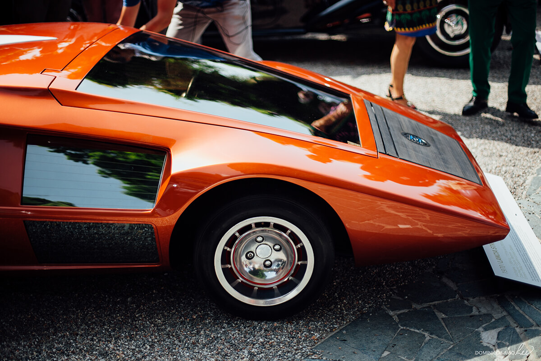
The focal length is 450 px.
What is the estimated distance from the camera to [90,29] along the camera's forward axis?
239 cm

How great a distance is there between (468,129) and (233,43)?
2.10 m

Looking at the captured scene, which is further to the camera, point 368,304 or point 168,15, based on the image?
point 168,15

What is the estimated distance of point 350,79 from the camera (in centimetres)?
507

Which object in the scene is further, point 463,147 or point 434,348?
point 463,147

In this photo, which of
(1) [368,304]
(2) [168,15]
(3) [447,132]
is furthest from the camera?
(2) [168,15]

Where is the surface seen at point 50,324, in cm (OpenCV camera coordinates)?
(-99, 64, 203)

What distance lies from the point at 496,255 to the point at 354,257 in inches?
32.4

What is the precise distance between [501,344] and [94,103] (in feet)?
6.36

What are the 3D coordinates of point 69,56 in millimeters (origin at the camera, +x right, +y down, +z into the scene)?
(-888, -549, 2002)

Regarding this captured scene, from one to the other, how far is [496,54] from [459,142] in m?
3.79

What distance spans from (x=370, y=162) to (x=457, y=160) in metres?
0.63

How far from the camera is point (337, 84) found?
2.73 metres

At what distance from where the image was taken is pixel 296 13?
5344 millimetres

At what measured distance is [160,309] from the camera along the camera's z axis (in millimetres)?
2123

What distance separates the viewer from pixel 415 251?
6.42 feet

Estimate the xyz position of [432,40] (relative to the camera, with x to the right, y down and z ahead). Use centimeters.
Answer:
(184, -158, 514)

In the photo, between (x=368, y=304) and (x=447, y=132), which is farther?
(x=447, y=132)

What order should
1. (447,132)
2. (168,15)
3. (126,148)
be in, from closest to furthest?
1. (126,148)
2. (447,132)
3. (168,15)

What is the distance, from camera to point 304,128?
2041 millimetres

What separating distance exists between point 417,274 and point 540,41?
140 inches

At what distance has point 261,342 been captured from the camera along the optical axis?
6.34 feet

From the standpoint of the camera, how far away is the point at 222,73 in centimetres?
233
